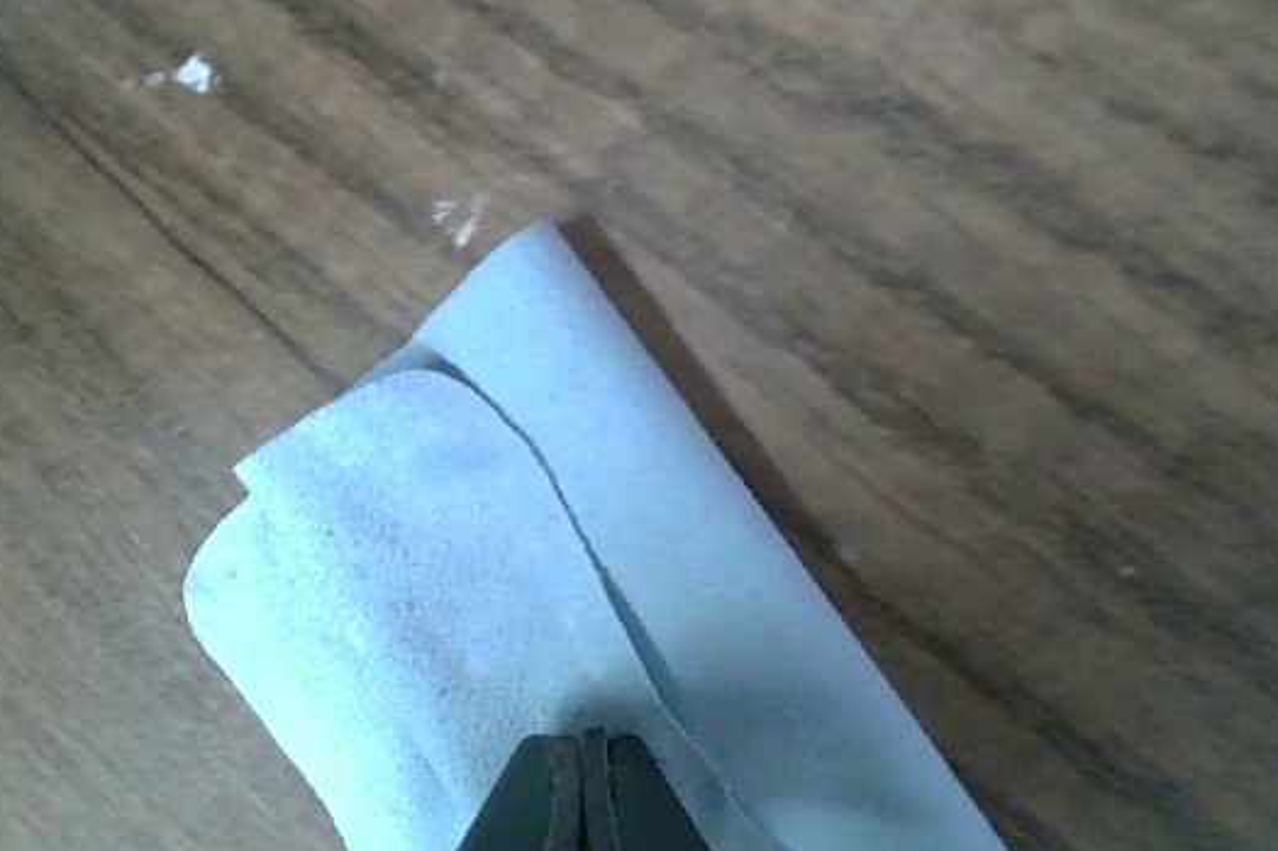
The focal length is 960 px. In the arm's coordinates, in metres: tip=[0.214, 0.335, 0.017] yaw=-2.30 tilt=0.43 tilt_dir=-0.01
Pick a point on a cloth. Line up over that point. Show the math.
Cloth: at (501, 544)
Spot straight below the gripper: (590, 771)
Error right in the picture ≈ -0.008 m
Error up in the picture ≈ 0.025 m
Picture right, in the arm's axes = (cos(yaw), sin(yaw)) = (cos(-2.30), sin(-2.30)) = (-0.666, -0.746)
Picture up, in the arm's axes = (-sin(yaw), cos(yaw)) = (0.746, -0.666)
Move = error right · picture right + error up · picture up = -0.008 · (-0.666, -0.746) + 0.025 · (0.746, -0.666) = (0.024, -0.011) m
Goal = tip + move = (0.214, 0.335) + (0.024, -0.011) = (0.238, 0.324) m
Distance to move = √(0.024² + (-0.011)²) = 0.026 m
Lined up before the move (within 0.02 m)? 0.026 ≥ 0.02, so no
